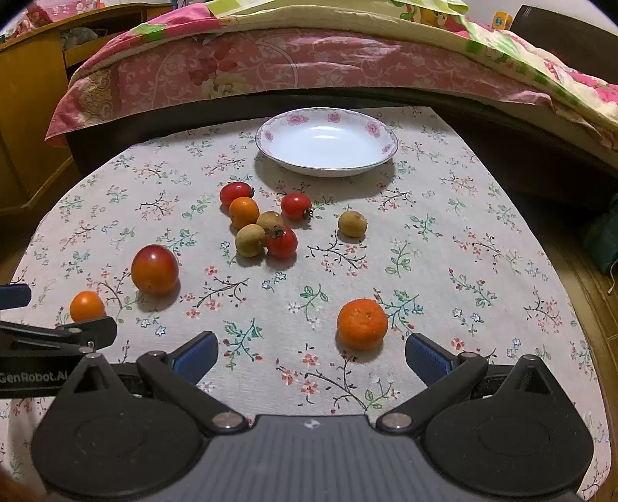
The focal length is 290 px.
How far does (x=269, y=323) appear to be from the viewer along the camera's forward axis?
21.6 cm

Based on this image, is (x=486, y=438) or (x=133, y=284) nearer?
(x=486, y=438)

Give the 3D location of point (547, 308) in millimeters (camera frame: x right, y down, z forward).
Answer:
(240, 40, 219)

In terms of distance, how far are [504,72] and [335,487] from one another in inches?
25.12

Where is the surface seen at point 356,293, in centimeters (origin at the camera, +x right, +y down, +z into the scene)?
(3.6, 2.0, 23.4)

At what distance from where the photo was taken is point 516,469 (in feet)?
0.11

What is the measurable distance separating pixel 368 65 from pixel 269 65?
15.6cm

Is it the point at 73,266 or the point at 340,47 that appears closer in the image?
the point at 73,266

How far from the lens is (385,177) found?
0.34 m

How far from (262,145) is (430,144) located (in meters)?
0.26

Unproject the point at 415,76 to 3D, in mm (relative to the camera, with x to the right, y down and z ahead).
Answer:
(172, -320, 379)

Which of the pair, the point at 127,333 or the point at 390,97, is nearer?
the point at 127,333

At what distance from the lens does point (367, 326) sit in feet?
0.61

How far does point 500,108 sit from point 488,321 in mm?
457

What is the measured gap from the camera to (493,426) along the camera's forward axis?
47 mm

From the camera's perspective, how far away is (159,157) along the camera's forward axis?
0.37 meters

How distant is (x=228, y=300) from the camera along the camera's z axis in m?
0.23

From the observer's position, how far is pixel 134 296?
0.737ft

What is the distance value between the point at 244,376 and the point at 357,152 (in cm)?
30.7

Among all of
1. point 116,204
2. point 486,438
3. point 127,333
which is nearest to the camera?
point 486,438

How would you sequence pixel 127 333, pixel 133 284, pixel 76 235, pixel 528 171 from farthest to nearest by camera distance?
pixel 528 171 > pixel 76 235 > pixel 133 284 > pixel 127 333

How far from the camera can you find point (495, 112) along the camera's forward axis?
421mm

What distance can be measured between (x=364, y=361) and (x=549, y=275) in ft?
0.80
